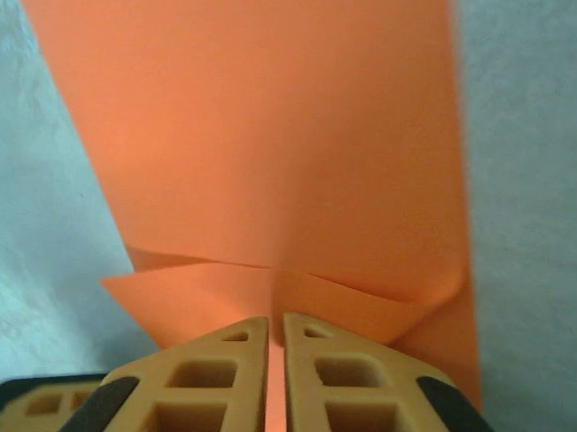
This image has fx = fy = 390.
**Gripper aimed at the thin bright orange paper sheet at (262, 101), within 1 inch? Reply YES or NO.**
NO

